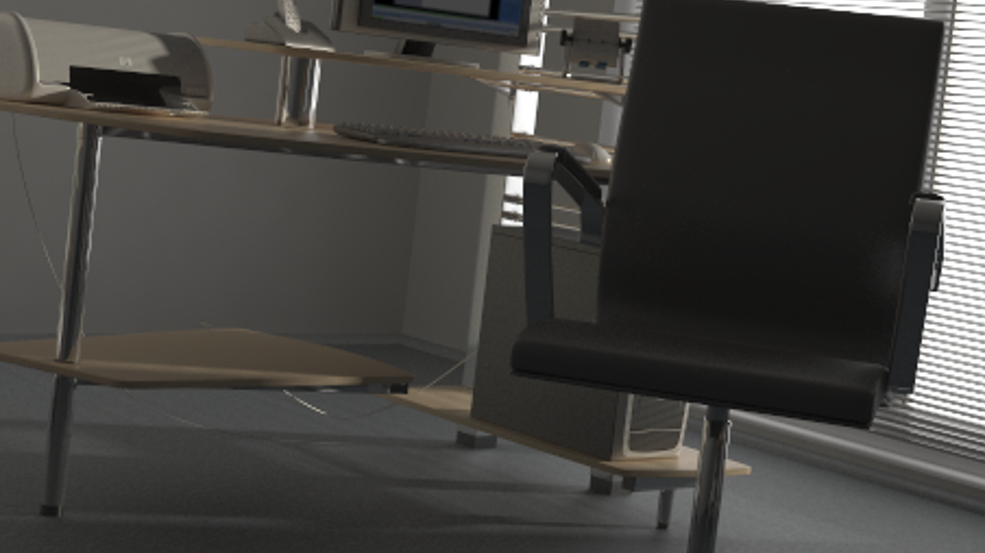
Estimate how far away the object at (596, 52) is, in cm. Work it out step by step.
Endpoints: (560, 44), (631, 44)
Actual span ≈ 15.5 cm
Span in pixels = 631 - 560 = 71 px
Focal length ≈ 1930 px
Distance = focal length · actual span / span in pixels = 1930 · 15.5 / 71 = 421.3 cm
